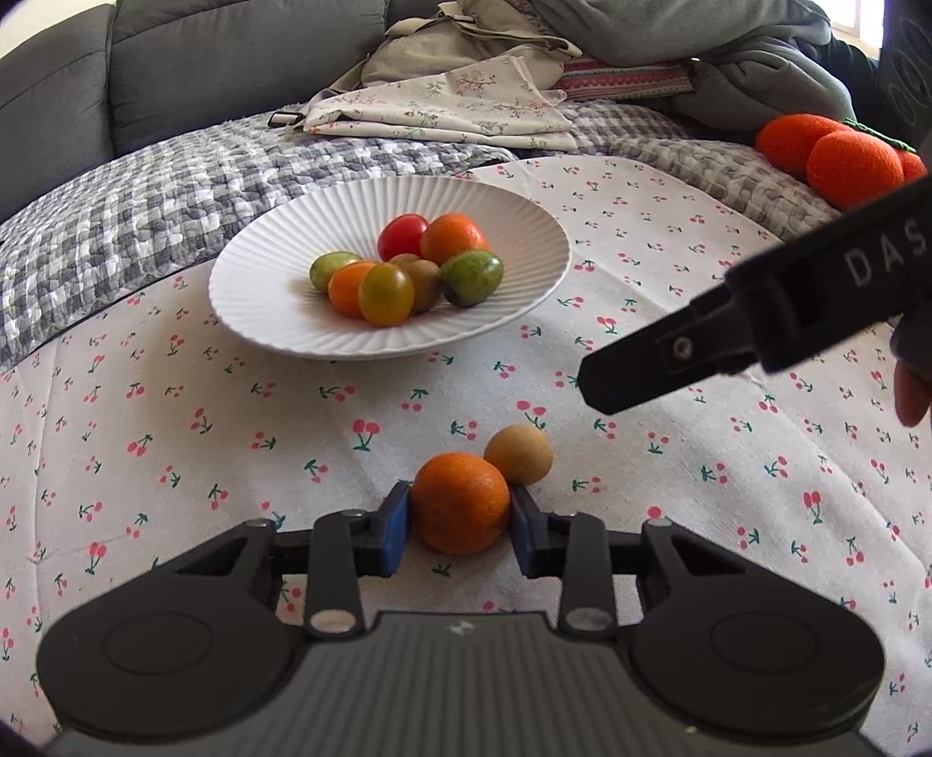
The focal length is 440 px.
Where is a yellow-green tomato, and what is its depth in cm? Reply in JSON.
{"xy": [386, 290], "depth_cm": 20.5}
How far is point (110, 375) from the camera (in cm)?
21.8
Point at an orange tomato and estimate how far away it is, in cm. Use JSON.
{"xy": [344, 282], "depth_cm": 22.1}
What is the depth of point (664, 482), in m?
0.171
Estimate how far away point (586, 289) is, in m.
0.273
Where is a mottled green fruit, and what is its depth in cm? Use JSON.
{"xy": [470, 277], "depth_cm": 20.9}
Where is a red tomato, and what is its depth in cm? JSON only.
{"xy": [399, 237], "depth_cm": 25.3}
